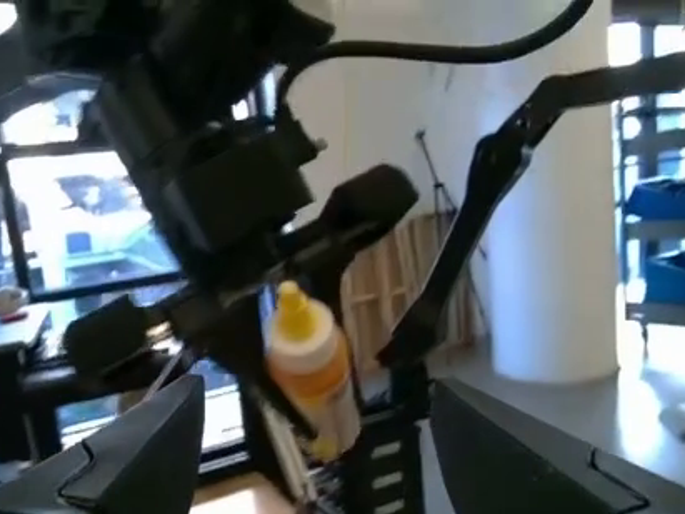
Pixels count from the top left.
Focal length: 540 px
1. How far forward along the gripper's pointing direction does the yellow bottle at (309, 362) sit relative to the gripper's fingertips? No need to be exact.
9 centimetres.
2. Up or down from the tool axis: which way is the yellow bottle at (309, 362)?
Down.
